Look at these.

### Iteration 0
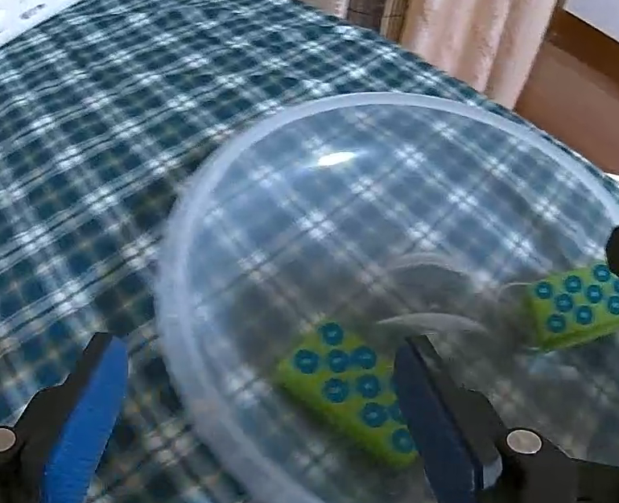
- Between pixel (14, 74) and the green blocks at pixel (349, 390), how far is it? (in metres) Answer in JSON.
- {"result_m": 0.30}
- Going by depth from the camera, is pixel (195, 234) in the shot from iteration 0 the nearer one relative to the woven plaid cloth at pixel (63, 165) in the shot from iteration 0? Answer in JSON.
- {"result": true}
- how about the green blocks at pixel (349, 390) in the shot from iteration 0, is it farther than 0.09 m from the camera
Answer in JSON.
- {"result": true}

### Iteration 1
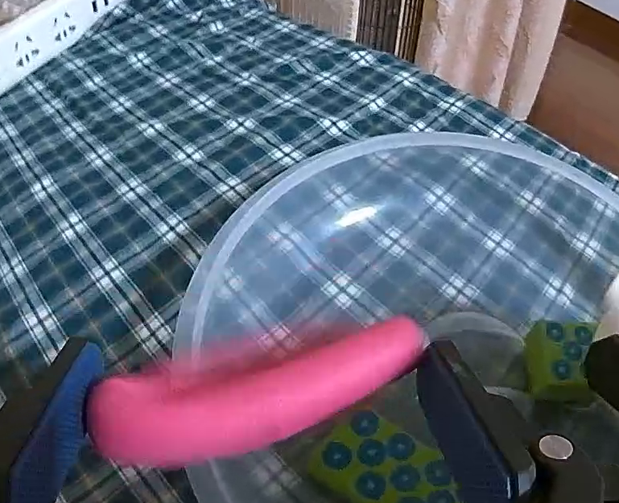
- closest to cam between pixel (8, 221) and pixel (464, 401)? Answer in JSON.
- {"result": "pixel (464, 401)"}
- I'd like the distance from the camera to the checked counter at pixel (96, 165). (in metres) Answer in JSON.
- {"result_m": 0.26}
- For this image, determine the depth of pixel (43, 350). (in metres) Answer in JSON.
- {"result_m": 0.19}
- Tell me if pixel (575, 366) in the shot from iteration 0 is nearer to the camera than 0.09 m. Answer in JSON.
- {"result": false}

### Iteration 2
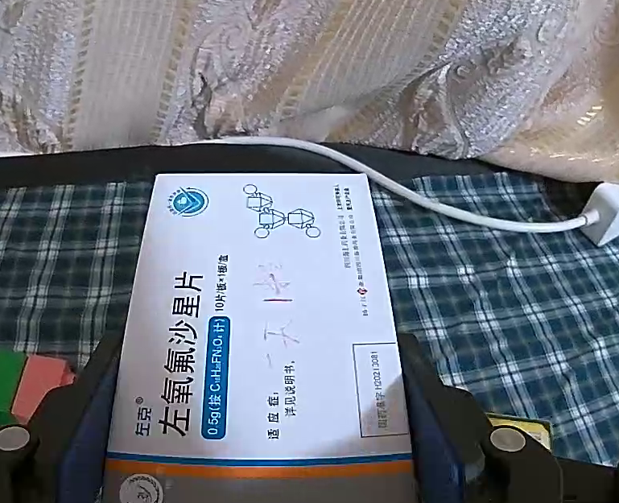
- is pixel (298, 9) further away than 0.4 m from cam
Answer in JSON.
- {"result": false}

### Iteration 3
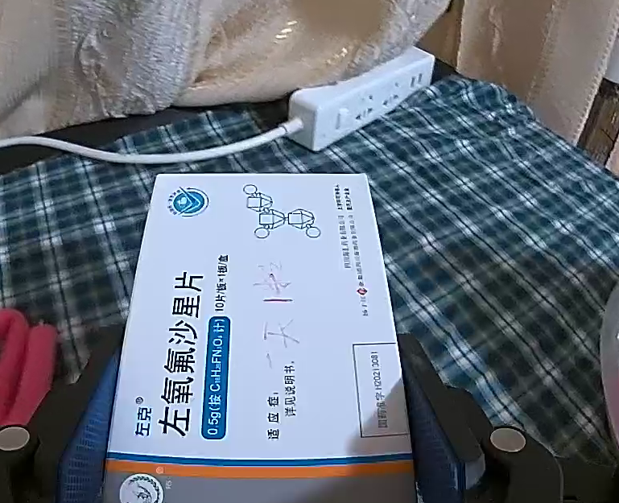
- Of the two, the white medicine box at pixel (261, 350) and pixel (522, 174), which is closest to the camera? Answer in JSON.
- {"result": "white medicine box at pixel (261, 350)"}
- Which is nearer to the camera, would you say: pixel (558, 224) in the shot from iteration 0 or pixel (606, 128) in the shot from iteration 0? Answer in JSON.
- {"result": "pixel (558, 224) in the shot from iteration 0"}
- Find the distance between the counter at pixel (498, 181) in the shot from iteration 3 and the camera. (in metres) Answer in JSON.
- {"result_m": 0.38}
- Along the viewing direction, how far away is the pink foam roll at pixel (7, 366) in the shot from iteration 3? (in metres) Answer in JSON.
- {"result_m": 0.21}
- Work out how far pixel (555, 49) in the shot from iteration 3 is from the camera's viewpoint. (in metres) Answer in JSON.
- {"result_m": 0.51}
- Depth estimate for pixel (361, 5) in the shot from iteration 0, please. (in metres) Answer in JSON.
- {"result_m": 0.59}
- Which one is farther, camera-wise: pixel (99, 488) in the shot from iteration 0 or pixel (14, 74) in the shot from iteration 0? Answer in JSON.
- {"result": "pixel (14, 74) in the shot from iteration 0"}
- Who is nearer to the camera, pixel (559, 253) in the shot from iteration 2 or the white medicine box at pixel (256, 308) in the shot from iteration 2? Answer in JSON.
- {"result": "white medicine box at pixel (256, 308) in the shot from iteration 2"}
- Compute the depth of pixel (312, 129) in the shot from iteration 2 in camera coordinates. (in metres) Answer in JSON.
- {"result_m": 0.37}
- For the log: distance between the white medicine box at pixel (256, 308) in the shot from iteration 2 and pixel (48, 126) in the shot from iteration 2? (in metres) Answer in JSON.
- {"result_m": 0.30}
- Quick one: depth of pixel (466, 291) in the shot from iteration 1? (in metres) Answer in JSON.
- {"result_m": 0.22}
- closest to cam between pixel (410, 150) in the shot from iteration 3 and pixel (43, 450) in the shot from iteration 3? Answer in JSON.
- {"result": "pixel (43, 450) in the shot from iteration 3"}
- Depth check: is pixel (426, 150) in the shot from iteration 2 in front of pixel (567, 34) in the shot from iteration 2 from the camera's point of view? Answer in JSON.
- {"result": false}
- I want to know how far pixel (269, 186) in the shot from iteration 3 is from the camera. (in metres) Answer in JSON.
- {"result_m": 0.14}
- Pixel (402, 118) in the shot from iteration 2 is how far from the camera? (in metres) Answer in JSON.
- {"result_m": 0.35}
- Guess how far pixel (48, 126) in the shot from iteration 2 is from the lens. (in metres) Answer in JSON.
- {"result_m": 0.33}
